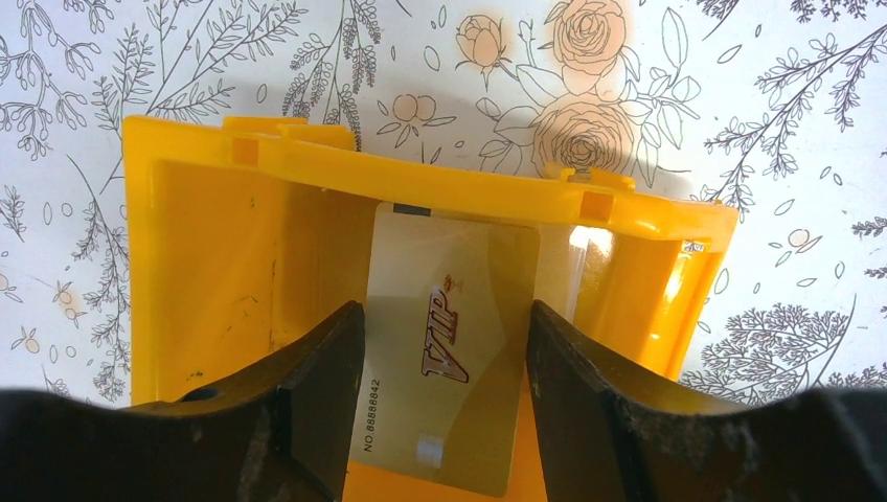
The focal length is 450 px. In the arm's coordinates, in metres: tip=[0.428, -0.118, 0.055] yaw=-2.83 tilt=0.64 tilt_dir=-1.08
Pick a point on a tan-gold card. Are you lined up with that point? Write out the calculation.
Tan-gold card: at (451, 266)
Where the gripper would land, going straight down: (445, 311)
Error right in the picture ≈ 0.003 m
Error up in the picture ≈ 0.018 m
Picture right, in the arm's axes = (cos(yaw), sin(yaw)) = (cos(-2.83), sin(-2.83)) = (-0.952, -0.307)
Picture up, in the arm's axes = (-sin(yaw), cos(yaw)) = (0.307, -0.952)
Move = error right × picture right + error up × picture up = 0.003 × (-0.952, -0.307) + 0.018 × (0.307, -0.952) = (0.003, -0.018) m
New position = tip + move = (0.428, -0.118) + (0.003, -0.018) = (0.431, -0.136) m
Length of the move = √(0.003² + (-0.018)²) = 0.018 m
Lined up (within 0.02 m)? 0.018 < 0.02, so yes
